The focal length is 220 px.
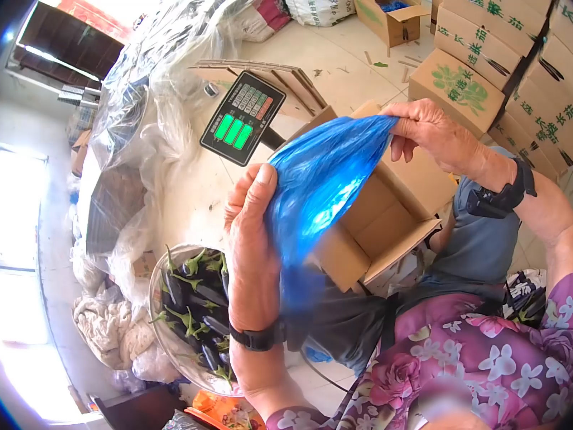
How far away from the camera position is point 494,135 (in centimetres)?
48.4

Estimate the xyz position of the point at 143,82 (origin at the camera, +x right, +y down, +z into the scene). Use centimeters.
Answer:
(-97.4, -84.7, 102.4)

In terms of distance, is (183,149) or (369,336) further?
(183,149)

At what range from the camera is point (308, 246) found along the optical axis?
363 millimetres

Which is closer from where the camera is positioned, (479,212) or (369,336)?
(479,212)

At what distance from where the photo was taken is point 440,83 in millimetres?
456

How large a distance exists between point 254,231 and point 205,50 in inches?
48.84

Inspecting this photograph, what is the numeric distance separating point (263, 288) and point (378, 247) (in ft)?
1.589

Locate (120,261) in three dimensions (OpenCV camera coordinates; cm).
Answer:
(-96.3, 27.7, 97.9)

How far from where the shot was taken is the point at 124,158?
1.102m

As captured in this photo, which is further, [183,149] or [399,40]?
[183,149]

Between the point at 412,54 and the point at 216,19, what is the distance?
1.019 m

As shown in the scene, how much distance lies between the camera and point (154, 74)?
951mm

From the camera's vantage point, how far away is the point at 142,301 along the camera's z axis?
1095 mm

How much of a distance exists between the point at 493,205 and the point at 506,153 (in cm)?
13.1

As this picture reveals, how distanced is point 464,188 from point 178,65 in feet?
4.615

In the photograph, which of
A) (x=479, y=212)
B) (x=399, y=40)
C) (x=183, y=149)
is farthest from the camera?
(x=183, y=149)

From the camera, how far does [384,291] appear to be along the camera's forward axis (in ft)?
2.088

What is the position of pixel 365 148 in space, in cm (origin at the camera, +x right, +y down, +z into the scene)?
(7.8, -6.7, 20.3)

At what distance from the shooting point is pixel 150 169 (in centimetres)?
111.5

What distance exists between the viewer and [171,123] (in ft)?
3.401

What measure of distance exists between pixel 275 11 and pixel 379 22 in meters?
0.623

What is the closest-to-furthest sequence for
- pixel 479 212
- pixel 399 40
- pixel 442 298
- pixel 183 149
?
1. pixel 479 212
2. pixel 442 298
3. pixel 399 40
4. pixel 183 149
